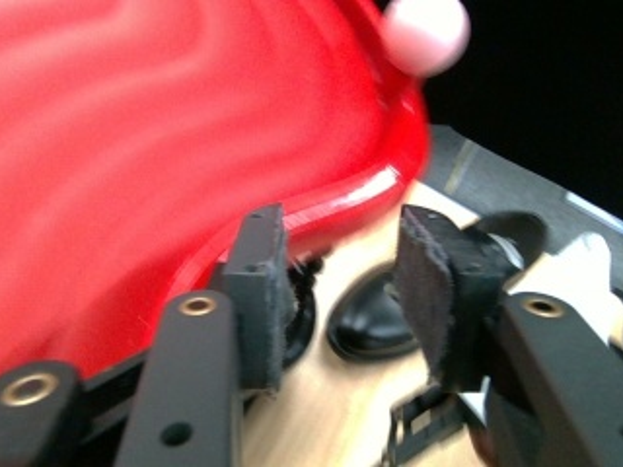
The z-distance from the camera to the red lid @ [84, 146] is 13 centimetres.
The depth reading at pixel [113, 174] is 13 centimetres.
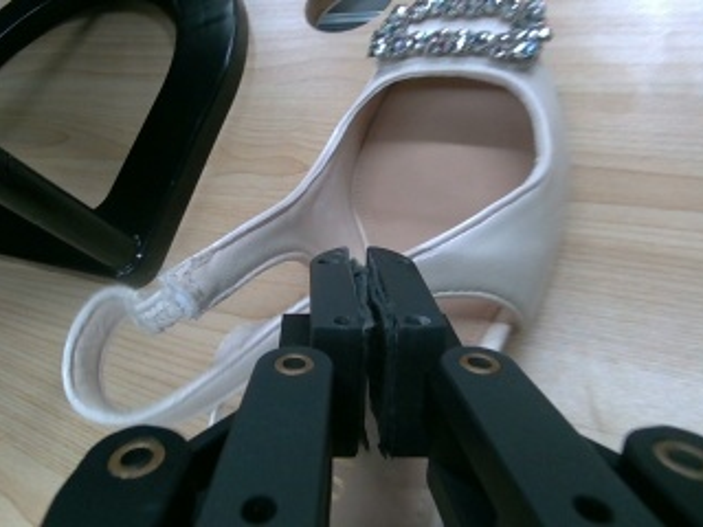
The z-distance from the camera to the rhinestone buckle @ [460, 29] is 16 centimetres.
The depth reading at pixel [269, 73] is 24 centimetres.
